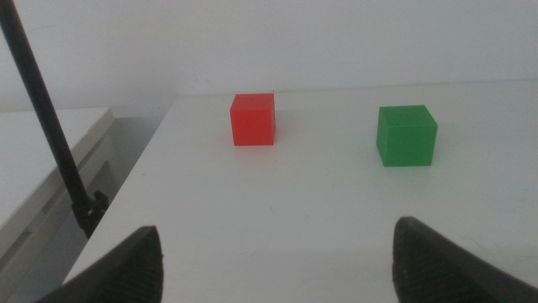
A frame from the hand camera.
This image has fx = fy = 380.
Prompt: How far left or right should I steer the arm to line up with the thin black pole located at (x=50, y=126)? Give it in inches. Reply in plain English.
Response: The lateral shift required before the jaws line up with the thin black pole located at (x=50, y=126) is 10.0 in to the left.

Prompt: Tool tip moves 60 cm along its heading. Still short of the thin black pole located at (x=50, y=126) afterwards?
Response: no

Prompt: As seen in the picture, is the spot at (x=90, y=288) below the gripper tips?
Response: Yes.

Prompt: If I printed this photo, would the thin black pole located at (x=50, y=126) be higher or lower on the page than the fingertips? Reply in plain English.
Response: In the photo, the thin black pole located at (x=50, y=126) appears higher than the fingertips.

